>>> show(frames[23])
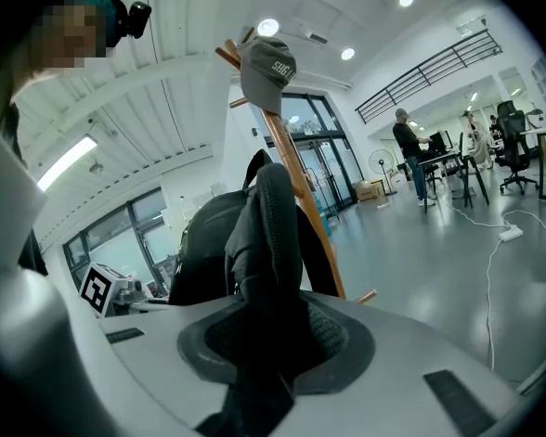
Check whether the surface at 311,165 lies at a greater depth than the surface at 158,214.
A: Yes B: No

A: Yes

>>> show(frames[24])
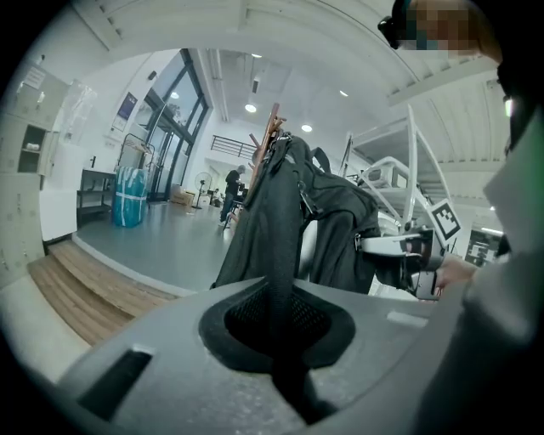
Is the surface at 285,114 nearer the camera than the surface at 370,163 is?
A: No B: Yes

A: No

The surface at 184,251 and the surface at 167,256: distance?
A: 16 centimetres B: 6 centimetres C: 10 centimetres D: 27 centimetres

D: 27 centimetres

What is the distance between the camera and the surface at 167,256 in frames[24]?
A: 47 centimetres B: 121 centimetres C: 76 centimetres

B: 121 centimetres

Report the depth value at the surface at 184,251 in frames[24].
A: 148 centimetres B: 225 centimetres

A: 148 centimetres

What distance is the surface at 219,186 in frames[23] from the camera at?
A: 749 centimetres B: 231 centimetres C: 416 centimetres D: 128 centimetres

B: 231 centimetres

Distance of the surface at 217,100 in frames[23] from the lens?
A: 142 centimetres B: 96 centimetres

A: 142 centimetres

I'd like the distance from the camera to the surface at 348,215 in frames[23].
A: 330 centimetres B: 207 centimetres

A: 330 centimetres

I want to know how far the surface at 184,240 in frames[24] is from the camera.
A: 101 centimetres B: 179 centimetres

B: 179 centimetres

